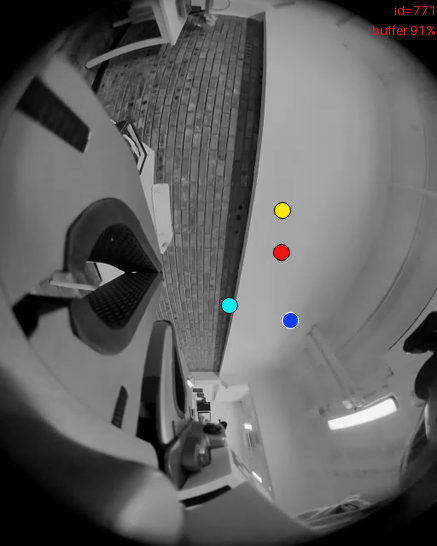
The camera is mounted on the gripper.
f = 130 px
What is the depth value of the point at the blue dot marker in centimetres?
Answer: 139.9
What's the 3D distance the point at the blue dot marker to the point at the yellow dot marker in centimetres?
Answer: 127.2
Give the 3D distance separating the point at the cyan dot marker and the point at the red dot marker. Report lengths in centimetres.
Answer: 78.4
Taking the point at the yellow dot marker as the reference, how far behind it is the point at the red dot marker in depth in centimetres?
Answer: 15.6
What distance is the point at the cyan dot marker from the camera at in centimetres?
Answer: 137.0
